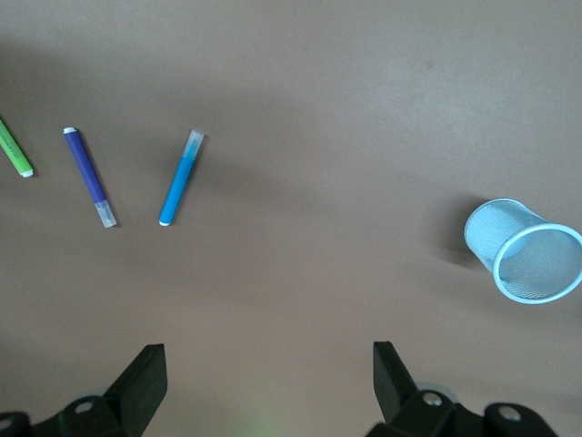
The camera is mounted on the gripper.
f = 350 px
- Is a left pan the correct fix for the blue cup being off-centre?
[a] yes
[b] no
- [b] no
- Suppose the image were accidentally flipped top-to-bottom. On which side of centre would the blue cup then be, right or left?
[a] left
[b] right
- [b] right
